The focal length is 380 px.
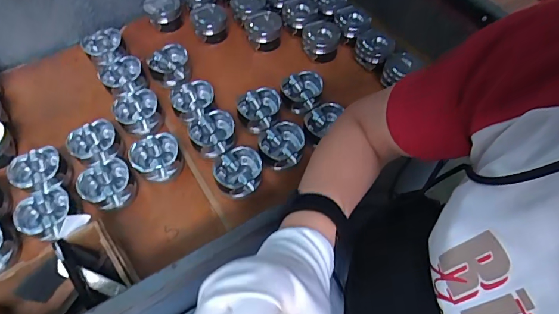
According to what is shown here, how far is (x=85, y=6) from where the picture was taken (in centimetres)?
84.1

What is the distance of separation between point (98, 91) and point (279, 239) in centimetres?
65.9

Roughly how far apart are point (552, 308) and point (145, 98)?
0.703 metres

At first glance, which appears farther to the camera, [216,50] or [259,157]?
[216,50]

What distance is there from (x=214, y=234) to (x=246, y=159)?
145 millimetres

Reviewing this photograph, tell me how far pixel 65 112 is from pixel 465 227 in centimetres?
79.9

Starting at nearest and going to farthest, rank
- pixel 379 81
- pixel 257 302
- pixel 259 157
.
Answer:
pixel 257 302 → pixel 259 157 → pixel 379 81

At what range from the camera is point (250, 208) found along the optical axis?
67.0cm

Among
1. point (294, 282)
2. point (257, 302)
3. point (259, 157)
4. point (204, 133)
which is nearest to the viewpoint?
point (257, 302)

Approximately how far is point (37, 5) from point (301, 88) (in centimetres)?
57.9

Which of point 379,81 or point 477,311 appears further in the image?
point 379,81

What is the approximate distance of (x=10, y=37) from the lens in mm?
803

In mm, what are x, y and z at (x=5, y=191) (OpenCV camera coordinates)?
(-485, 62, 670)

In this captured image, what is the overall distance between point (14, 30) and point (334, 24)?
687 mm

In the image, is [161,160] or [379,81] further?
[379,81]

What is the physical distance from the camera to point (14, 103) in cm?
77.9

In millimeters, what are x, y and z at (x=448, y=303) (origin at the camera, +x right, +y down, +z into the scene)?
(128, 111, 286)

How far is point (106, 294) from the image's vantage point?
22.12 inches

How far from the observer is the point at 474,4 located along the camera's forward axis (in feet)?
2.177

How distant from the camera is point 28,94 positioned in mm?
800

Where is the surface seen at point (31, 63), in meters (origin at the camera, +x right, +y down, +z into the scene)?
(-0.554, -0.208, 0.844)

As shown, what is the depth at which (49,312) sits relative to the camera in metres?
0.574

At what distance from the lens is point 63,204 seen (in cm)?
64.4
